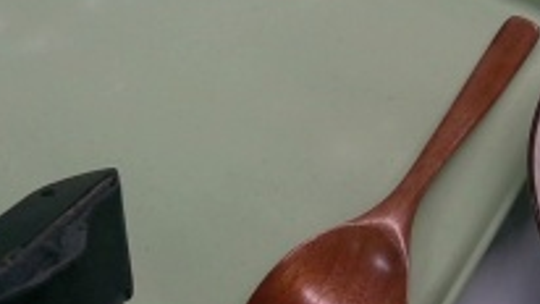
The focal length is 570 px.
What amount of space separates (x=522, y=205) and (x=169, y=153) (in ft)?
0.42

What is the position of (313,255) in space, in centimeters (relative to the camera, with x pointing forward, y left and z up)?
(17.3, -1.4, -3.1)

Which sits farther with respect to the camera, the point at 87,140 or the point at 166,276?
the point at 87,140

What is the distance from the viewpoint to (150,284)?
7.41 inches

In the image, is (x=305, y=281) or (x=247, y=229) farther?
(x=247, y=229)

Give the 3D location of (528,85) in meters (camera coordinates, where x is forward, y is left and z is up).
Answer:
(0.213, -0.102, 0.026)

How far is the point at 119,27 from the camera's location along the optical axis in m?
0.26

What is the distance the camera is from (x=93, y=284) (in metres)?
0.08

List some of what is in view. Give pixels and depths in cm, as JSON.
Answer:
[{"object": "wooden spoon", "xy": [365, 260], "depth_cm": 16.9}]

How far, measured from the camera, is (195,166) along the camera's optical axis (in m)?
0.21

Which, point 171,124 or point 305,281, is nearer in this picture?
point 305,281

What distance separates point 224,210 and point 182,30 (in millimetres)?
94

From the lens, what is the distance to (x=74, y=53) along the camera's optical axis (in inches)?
10.03

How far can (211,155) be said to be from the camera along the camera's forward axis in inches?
8.43

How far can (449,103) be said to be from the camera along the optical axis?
214 mm

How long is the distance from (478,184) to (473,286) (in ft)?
0.12

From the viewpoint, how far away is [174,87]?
0.776ft

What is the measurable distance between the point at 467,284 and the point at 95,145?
0.14 m
